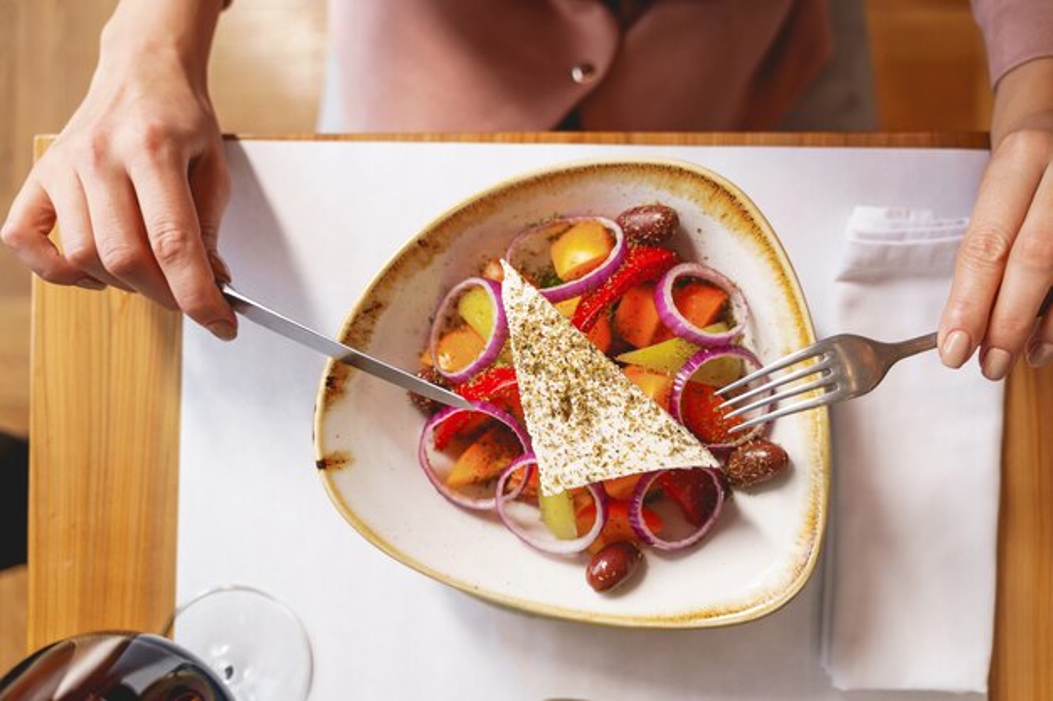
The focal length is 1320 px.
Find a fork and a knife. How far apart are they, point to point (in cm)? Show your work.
Fork: pixel (833, 370), depth: about 59.5 cm
Knife: pixel (337, 348), depth: about 60.6 cm
Offset in the image plane: about 22.6 cm
Depth offset = 60.6 - 59.5 = 1.1 cm
Straight-line distance = sqrt(offset in the image plane^2 + depth offset^2) = sqrt(22.6^2 + 1.1^2) = 22.6 cm
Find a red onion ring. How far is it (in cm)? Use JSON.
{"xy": [552, 234], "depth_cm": 63.9}
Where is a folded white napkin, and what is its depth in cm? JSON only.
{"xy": [909, 479], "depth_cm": 63.8}
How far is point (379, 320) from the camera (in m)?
0.63
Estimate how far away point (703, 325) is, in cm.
63.1
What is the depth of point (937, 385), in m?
0.64
